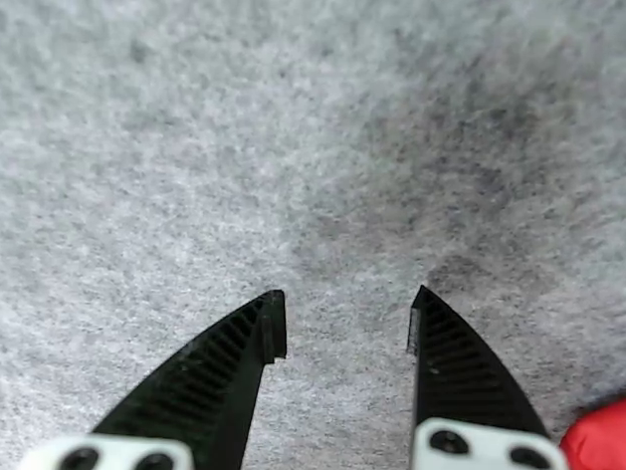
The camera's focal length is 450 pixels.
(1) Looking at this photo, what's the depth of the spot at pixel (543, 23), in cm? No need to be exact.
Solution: Approximately 8 centimeters.
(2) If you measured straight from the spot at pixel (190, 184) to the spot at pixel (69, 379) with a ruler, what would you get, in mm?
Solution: Approximately 122 millimeters.
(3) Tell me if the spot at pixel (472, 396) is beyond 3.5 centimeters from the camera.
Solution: Yes.
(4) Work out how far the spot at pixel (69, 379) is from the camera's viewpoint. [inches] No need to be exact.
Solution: Approximately 7 inches.
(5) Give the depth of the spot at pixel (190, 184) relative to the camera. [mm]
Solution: Approximately 109 millimeters.
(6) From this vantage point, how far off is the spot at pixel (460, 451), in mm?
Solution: Approximately 73 millimeters.
